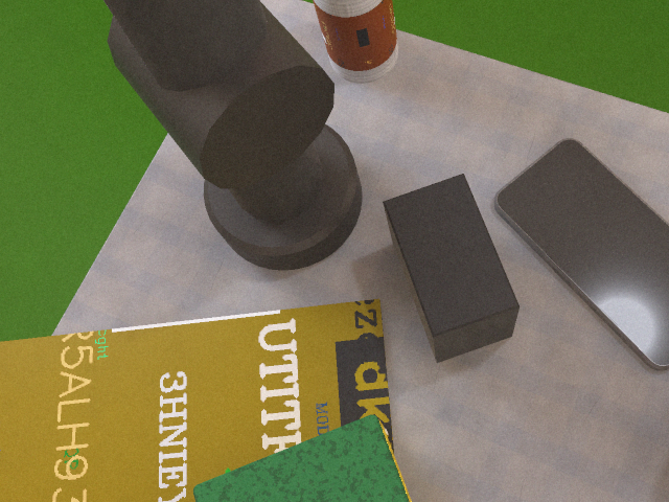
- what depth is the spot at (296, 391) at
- 45.0 centimetres
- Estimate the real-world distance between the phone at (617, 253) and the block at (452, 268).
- 11.6 centimetres
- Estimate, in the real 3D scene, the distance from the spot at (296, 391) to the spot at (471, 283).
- 12.9 centimetres
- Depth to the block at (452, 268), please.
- 39.3 centimetres
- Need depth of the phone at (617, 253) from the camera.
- 44.1 centimetres
